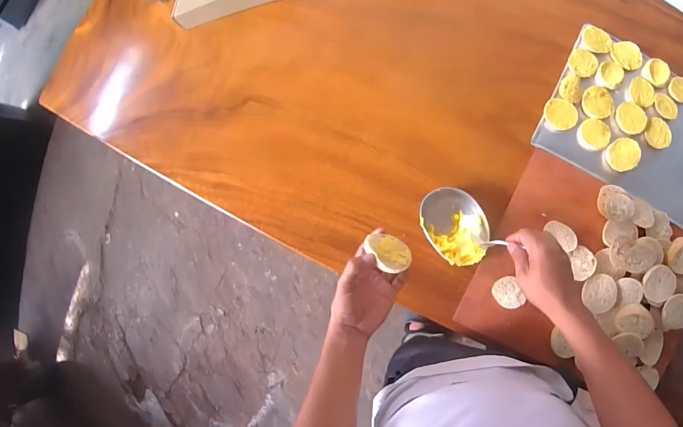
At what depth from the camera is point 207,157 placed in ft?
2.710

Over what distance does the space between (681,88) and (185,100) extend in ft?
3.557

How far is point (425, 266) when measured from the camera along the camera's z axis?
0.675 meters

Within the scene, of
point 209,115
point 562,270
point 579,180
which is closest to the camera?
point 562,270

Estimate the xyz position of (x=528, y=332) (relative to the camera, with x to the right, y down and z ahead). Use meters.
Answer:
(0.310, 0.198, 0.595)

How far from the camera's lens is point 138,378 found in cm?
170.7

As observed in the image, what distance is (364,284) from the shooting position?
546 mm

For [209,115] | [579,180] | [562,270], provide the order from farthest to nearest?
1. [209,115]
2. [579,180]
3. [562,270]

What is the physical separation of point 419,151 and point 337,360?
1.374ft

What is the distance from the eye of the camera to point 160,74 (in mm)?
898

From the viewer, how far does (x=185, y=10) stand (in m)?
0.825

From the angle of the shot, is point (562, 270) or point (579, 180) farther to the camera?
point (579, 180)

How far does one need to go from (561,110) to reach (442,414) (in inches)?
22.78

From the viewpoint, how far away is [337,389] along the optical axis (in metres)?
0.444

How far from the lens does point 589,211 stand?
1.965 feet

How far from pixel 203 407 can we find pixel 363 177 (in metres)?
1.420

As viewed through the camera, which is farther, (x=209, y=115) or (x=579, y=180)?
(x=209, y=115)

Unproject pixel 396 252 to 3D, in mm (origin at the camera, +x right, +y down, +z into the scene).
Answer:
(73, 52, 525)

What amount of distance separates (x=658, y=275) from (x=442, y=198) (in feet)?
1.339

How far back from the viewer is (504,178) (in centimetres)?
66.9

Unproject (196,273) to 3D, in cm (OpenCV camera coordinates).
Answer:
(-65.5, 23.9, 168.3)

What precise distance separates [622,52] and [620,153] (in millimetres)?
236
